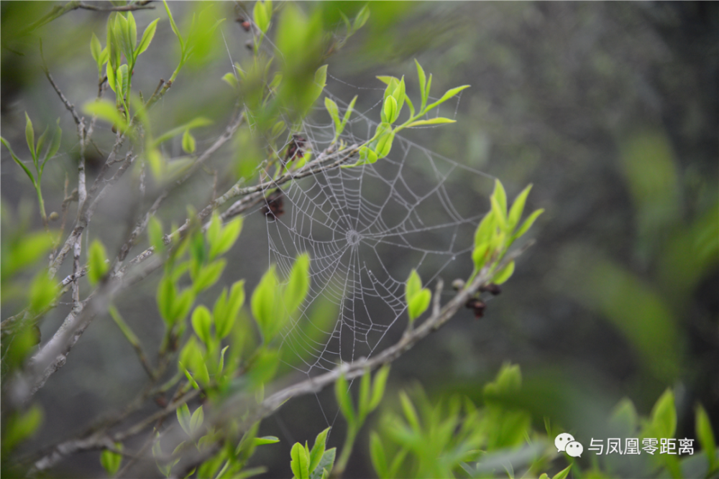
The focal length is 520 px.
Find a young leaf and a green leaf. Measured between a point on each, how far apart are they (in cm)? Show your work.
Young leaf: pixel (298, 284), depth ≈ 28.0 cm
Green leaf: pixel (266, 305), depth ≈ 27.2 cm
Difference across the image ≈ 1.9 cm
Depth difference = 28.0 − 27.2 = 0.8 cm
Distance = √(difference across the image² + depth difference²) = √(1.9² + 0.8²) = 2.1 cm
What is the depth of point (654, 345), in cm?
26.2
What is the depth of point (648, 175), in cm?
29.4
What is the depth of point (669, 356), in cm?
26.7
